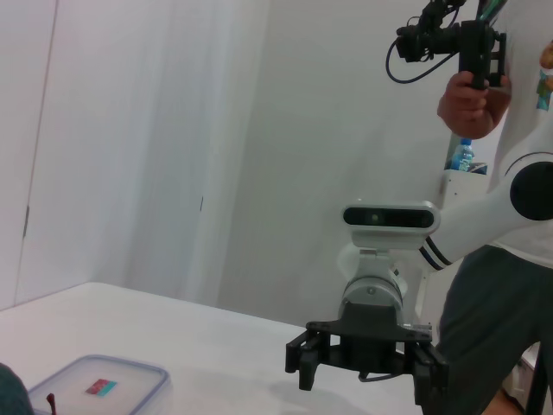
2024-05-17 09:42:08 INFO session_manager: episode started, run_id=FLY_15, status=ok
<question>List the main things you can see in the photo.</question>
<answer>There is a white robot arm with a black gripper, a white table, a clear plastic container, a person holding a black device, a bottle and pale wall panels.</answer>
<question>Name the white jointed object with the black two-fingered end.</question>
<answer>A robot arm with a gripper</answer>
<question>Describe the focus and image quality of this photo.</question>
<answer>The photo is a little soft and grainy, but the main objects are clear enough to make out.</answer>
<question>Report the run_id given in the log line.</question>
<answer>The run_id in the log line is FLY_15.</answer>
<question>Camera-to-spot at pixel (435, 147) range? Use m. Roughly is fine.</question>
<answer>1.8</answer>
